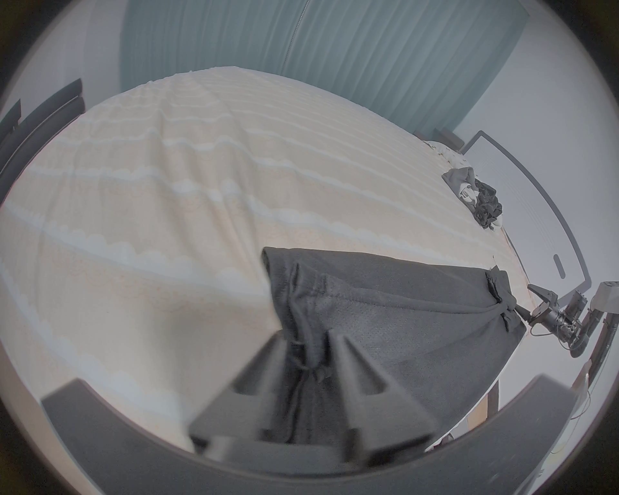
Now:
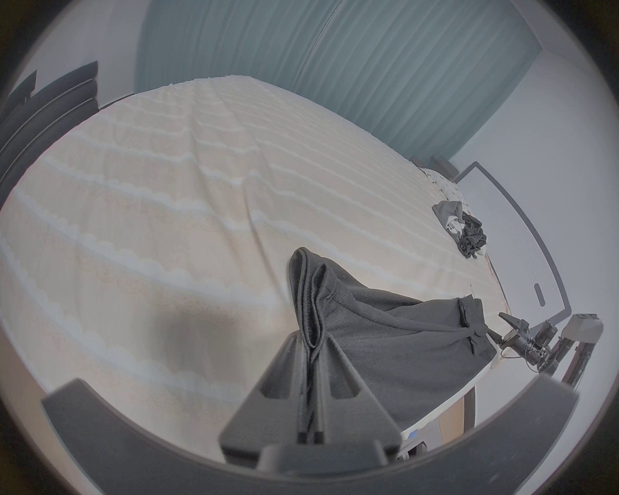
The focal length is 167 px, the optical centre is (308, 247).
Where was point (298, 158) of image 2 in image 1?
[282, 123]
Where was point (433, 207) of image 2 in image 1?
[443, 175]
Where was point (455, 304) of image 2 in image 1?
[483, 276]
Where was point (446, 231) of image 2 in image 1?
[460, 199]
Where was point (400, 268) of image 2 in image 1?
[416, 234]
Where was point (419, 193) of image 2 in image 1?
[426, 162]
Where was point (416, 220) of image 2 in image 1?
[426, 186]
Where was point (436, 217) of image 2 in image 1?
[447, 185]
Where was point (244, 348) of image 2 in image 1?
[188, 345]
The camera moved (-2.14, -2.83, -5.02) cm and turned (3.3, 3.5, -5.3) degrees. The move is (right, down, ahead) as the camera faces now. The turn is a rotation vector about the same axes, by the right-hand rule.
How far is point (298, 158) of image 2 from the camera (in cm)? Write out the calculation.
Same point in image 1: (282, 123)
Lens distortion: too large to triangulate
Depth ≈ 31.1 cm
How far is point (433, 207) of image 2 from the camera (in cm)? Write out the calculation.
Same point in image 1: (443, 175)
Lens distortion: too large to triangulate
Depth ≈ 64.6 cm
